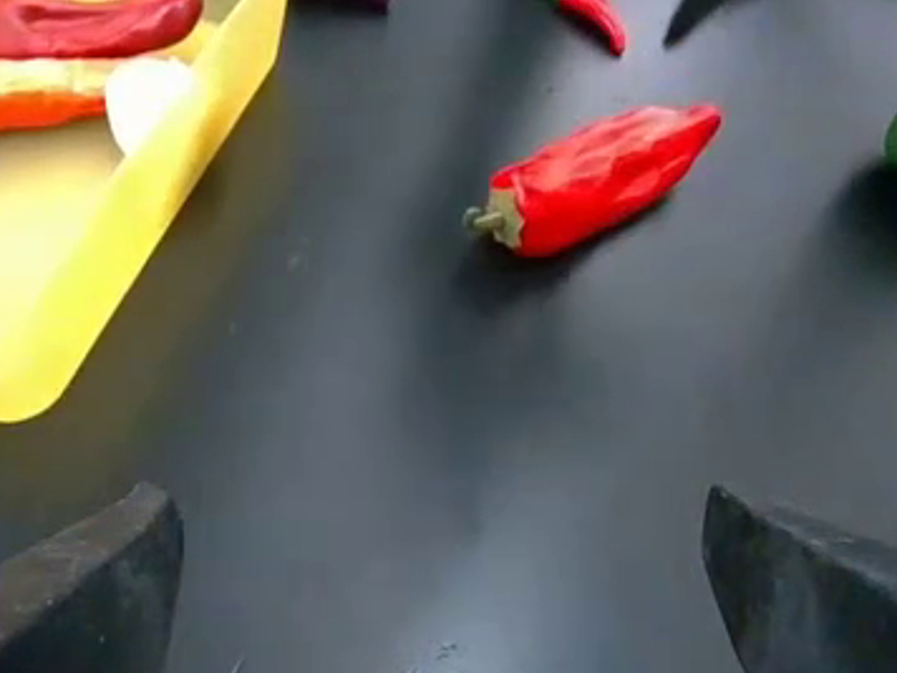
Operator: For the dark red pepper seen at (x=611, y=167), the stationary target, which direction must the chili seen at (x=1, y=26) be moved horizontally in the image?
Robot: right
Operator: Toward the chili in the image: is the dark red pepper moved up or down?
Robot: up
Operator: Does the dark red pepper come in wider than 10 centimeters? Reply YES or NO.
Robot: NO
